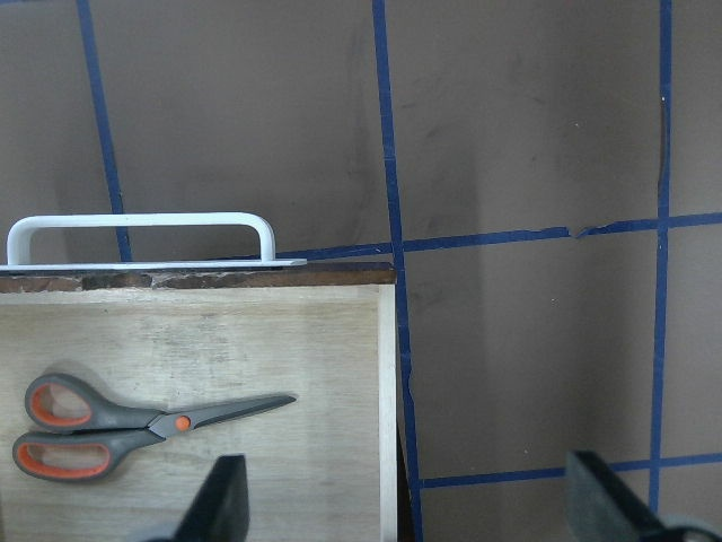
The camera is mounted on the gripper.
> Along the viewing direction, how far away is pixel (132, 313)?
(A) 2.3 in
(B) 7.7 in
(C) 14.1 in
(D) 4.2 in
C
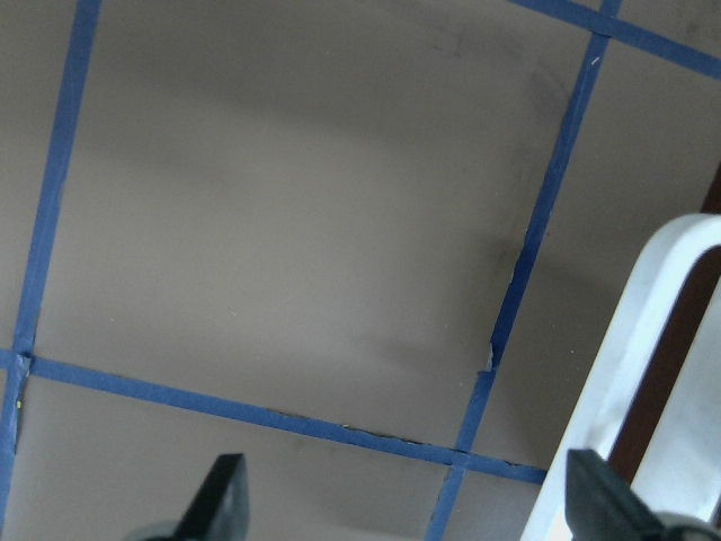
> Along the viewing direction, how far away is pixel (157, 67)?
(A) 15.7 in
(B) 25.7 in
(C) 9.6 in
C
